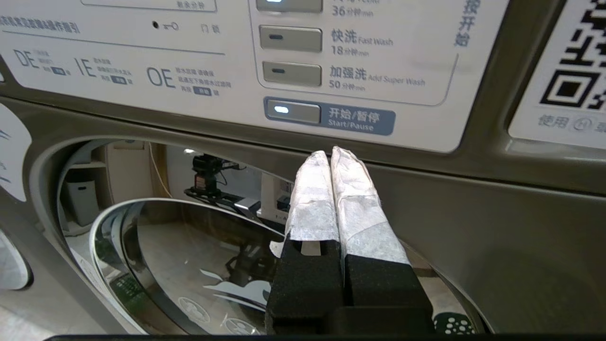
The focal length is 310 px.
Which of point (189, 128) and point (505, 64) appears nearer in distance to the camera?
point (505, 64)

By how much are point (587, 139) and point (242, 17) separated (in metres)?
0.164

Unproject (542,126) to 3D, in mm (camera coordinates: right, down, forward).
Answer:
(109, -19, 135)

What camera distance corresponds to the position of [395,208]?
0.615ft

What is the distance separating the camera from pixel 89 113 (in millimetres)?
210

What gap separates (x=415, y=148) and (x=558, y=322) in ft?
0.576

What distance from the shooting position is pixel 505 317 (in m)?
0.219

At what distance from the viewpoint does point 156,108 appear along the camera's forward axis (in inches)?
7.31

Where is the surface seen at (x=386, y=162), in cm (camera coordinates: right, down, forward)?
(4.7, -0.4, 16.7)

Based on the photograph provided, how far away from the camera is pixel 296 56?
142mm

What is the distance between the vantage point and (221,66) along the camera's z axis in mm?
155

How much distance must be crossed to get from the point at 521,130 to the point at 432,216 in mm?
68

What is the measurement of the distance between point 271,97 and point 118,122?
117 mm

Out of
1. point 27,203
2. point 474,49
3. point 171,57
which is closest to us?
point 474,49

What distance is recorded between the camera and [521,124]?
0.449 ft

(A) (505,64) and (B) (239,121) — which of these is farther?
(B) (239,121)

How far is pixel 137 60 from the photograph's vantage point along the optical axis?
0.167 m

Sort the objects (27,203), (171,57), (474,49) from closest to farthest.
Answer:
(474,49), (171,57), (27,203)

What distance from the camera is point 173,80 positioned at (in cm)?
16.9

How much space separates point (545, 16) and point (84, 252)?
1.603 ft

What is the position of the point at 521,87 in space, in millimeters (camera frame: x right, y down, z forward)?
(94, -35, 127)

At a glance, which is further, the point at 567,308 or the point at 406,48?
the point at 567,308

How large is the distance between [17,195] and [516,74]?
1.527 ft
